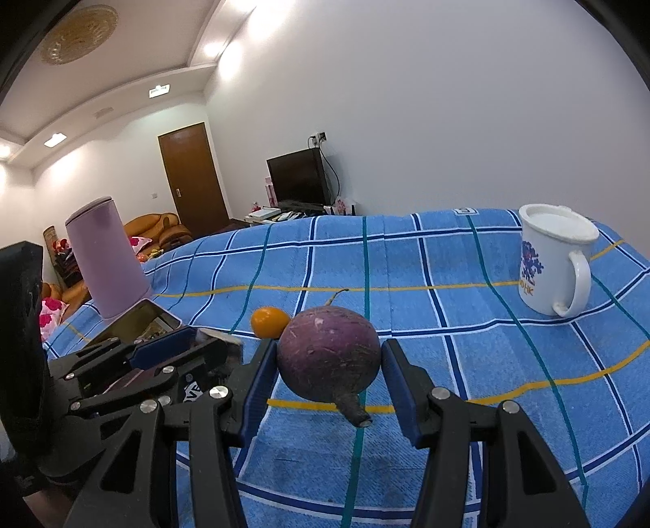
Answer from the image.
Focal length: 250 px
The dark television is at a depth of seventy-four inches.
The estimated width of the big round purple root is two inches.
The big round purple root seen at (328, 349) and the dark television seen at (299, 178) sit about seventy-eight inches from each other.
